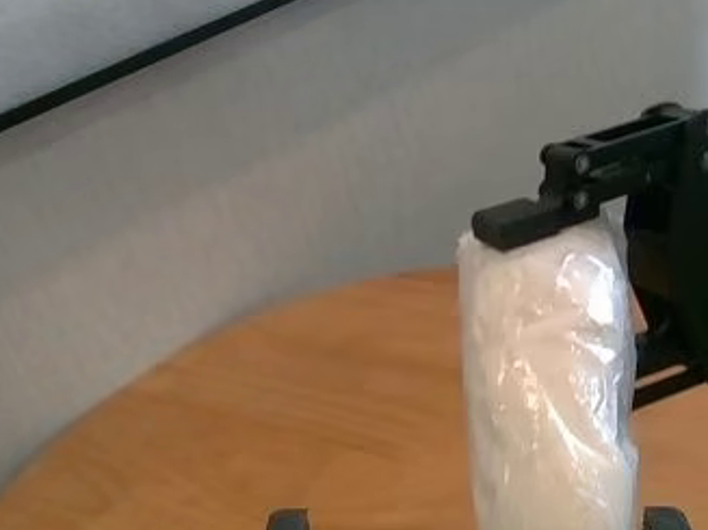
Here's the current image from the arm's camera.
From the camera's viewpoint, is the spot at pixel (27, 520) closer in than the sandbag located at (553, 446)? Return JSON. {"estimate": false}
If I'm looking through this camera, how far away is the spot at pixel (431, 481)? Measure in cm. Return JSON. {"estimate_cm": 53.5}
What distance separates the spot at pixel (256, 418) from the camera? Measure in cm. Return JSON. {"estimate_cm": 64.8}
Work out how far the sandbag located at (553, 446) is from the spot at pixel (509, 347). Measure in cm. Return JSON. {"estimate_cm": 2.9}
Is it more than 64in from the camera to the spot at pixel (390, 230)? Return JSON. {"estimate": false}
